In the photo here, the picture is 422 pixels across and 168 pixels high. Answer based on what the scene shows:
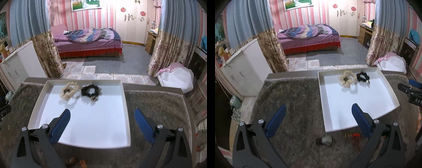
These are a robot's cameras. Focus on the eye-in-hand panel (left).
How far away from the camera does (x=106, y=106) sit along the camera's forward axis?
283 millimetres

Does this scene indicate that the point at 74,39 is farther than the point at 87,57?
No

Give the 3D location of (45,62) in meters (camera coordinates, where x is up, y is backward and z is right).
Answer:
(0.384, -1.232, -1.042)

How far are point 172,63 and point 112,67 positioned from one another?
1.215m

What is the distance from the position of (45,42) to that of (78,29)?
2.477 m

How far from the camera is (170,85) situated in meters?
0.921

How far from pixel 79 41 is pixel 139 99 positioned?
6.492ft

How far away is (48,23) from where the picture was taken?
0.864 m

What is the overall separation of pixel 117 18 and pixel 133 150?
345.1 cm

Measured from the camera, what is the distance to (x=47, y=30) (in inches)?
36.21

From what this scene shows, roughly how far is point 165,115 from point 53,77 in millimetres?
1747

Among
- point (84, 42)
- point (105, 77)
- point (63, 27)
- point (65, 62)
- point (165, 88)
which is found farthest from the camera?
point (63, 27)

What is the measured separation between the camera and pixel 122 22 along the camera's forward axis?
246.6 cm

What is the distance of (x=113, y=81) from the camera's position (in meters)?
0.333

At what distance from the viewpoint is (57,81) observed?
0.331 metres

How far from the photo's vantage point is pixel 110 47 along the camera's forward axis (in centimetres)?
186.7

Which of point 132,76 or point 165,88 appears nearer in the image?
point 165,88

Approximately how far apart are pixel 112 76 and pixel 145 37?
2615 mm

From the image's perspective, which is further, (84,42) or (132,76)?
(84,42)

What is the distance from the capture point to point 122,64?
6.161 feet

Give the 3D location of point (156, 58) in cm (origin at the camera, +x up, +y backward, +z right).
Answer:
(44.9, -122.6, 94.1)

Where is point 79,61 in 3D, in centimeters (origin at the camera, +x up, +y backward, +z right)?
(55.4, -199.1, -60.2)

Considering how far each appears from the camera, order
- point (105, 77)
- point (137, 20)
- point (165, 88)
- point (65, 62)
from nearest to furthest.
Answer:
point (165, 88)
point (105, 77)
point (65, 62)
point (137, 20)
